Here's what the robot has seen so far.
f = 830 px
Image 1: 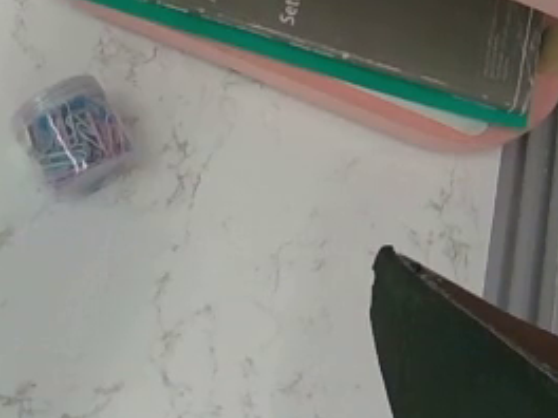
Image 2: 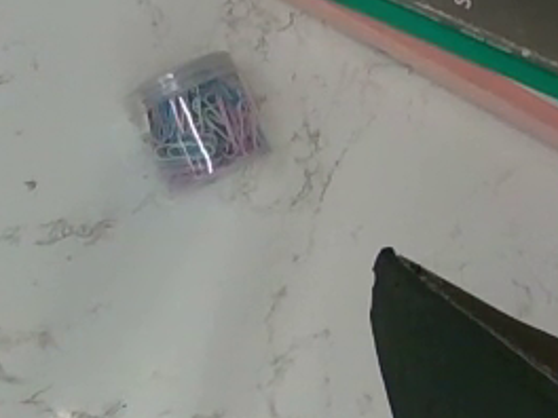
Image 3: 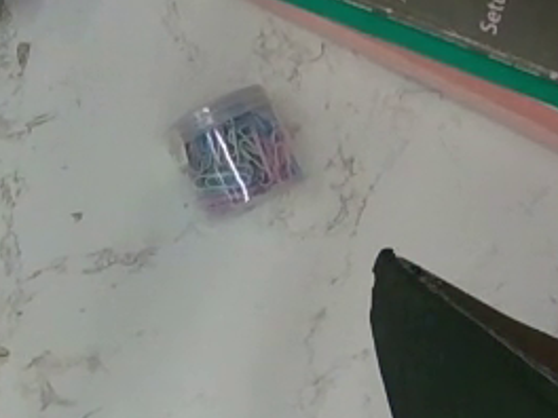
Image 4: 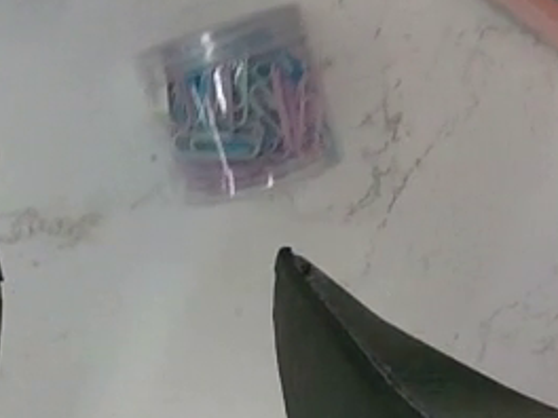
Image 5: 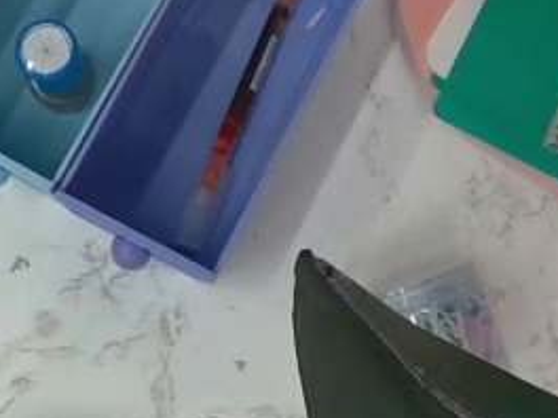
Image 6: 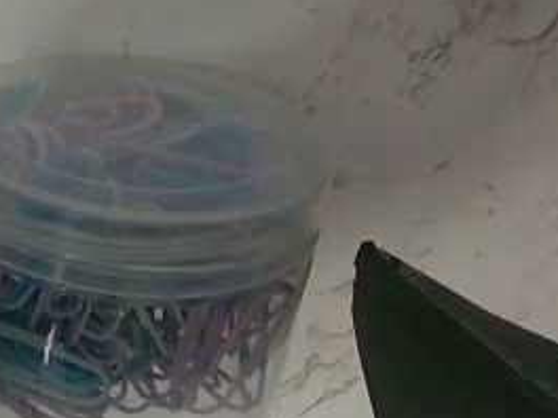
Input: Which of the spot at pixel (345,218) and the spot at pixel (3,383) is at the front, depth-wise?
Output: The spot at pixel (3,383) is nearer the lens.
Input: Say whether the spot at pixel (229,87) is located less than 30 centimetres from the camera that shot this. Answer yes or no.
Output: Yes
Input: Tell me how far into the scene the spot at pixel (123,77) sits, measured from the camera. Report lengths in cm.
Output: 14.3 centimetres, roughly.
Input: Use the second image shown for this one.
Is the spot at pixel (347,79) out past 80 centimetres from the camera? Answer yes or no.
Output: No
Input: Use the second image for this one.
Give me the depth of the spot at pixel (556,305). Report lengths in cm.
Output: It's about 48.9 centimetres away.
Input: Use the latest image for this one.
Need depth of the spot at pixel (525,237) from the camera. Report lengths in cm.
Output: Its depth is about 19.3 centimetres.
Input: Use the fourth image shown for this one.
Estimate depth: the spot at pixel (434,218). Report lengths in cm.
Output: Estimated at 34.0 centimetres.
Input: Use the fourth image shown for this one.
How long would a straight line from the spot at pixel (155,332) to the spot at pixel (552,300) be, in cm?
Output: Just about 16.5 centimetres.
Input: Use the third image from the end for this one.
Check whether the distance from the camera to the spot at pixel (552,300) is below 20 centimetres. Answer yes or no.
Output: No
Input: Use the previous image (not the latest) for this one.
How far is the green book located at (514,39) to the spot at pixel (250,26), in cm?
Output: My estimate is 12.6 centimetres.
